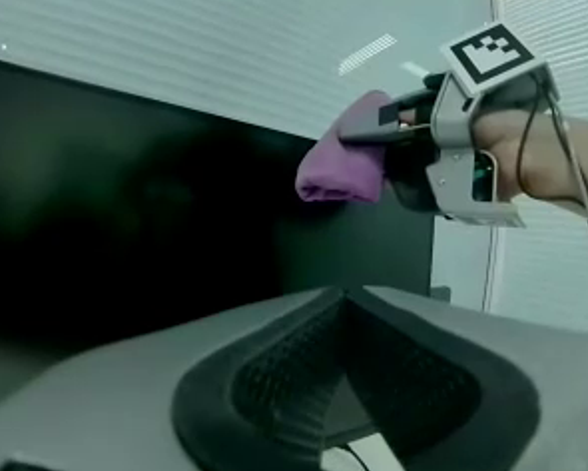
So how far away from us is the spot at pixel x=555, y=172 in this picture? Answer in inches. 7 in
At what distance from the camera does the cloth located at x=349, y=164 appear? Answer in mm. 282 mm
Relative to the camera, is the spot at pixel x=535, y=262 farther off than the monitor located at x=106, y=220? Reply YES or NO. YES
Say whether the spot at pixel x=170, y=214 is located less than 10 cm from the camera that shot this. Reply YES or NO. NO
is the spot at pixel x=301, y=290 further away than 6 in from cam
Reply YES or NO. YES
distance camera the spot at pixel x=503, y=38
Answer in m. 0.17 m
